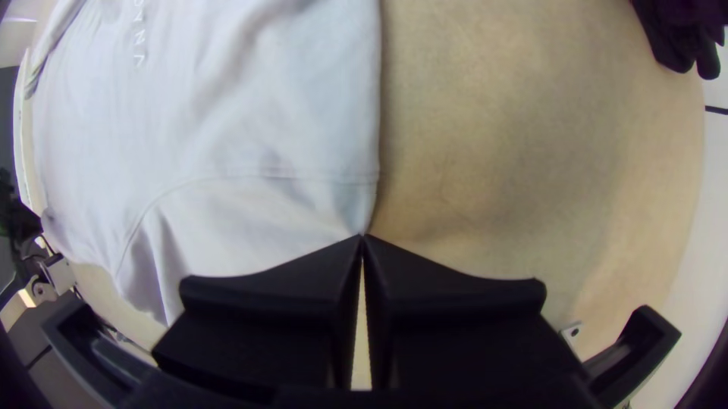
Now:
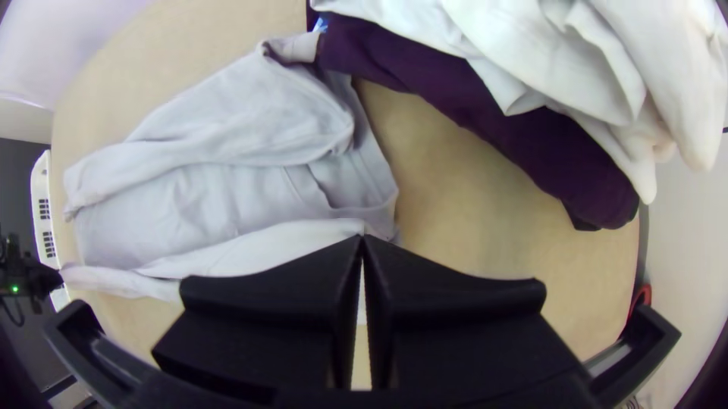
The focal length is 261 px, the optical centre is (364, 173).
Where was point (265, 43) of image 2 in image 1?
out of view
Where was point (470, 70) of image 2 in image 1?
out of view
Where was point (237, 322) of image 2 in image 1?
on the gripper
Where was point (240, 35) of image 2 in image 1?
out of view
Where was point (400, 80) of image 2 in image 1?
out of view
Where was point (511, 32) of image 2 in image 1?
out of view
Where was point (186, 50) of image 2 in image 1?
out of view
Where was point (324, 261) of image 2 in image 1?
on the gripper
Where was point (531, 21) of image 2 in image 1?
out of view
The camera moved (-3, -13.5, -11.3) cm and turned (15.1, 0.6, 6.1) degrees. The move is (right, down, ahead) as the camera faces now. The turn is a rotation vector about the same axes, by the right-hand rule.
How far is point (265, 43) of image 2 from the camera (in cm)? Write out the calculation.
Same point in image 1: out of view, so can't triangulate
Depth ≈ 20.5 cm
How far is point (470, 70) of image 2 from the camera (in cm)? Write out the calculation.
Same point in image 1: out of view, so can't triangulate
Depth ≈ 14.5 cm
